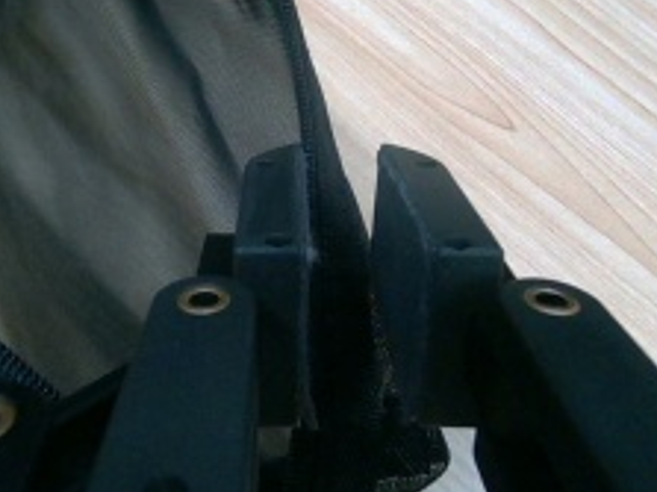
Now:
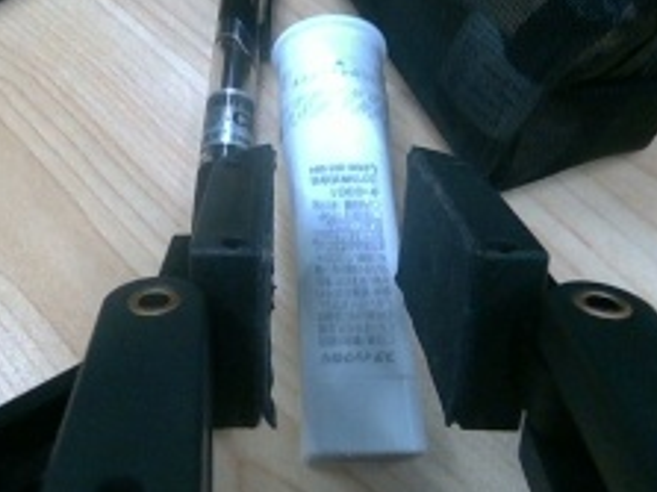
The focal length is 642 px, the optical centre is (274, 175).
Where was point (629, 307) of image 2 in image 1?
on the gripper
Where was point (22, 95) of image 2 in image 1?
out of view
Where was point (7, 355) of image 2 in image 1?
out of view
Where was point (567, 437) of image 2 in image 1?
on the gripper
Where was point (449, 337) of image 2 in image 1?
on the gripper
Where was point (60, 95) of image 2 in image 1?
out of view
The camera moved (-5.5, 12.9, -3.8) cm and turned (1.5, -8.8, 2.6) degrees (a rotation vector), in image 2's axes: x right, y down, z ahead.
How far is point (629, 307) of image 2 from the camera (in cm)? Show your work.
Same point in image 1: it moves with the camera, so can't triangulate
Depth by eye ≈ 6.9 cm
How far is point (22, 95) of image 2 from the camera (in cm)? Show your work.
Same point in image 1: out of view, so can't triangulate
Depth by eye ≈ 16.1 cm
